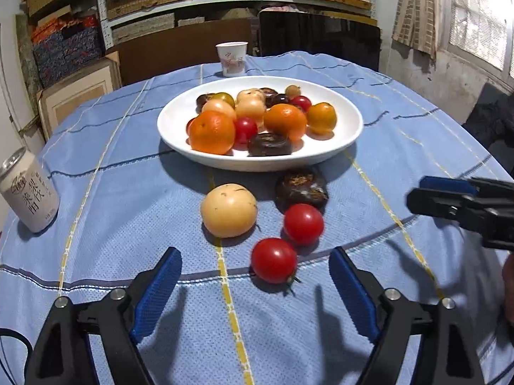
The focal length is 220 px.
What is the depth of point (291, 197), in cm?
17.0
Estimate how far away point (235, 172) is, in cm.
21.8
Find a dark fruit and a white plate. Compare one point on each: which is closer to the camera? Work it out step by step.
Dark fruit: pixel (266, 144), depth ~ 19.1 cm
White plate: pixel (178, 112), depth ~ 27.2 cm
Comparison: 19.1 < 27.2
Closer: dark fruit
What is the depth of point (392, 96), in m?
0.387
